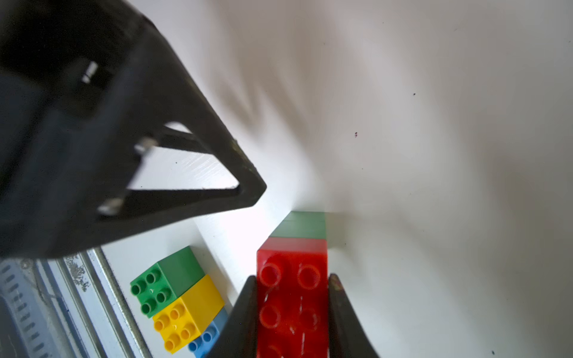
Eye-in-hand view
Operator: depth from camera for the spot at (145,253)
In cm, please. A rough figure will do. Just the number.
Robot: 20
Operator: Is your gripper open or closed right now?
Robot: It looks closed around a red brick.
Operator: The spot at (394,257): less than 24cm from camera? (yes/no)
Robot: yes
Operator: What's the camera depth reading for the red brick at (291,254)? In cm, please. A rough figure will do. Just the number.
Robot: 9
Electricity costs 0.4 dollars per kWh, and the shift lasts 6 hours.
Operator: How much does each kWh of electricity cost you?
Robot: Each kWh costs 0.4 dollars.
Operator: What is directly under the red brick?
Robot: A green brick.
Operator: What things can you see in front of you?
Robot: I can see red, green, yellow and blue toy bricks on a white surface, black gripper parts, and part of a grey-blue slatted object at the left edge.
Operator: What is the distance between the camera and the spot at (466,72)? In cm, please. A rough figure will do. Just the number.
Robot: 16
